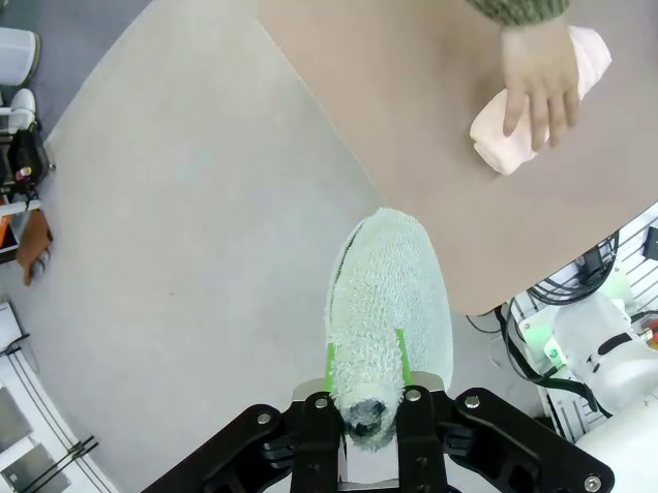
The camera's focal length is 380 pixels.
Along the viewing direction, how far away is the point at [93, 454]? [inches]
I'd estimate 95.7 in.

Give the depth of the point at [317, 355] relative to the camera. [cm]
Estimated at 161.7 cm.

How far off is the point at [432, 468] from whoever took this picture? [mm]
Approximately 74 mm.

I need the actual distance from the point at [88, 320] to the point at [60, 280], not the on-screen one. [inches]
Estimated: 13.9 in.

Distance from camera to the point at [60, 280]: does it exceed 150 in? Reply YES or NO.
NO

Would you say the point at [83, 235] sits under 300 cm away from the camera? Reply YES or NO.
YES

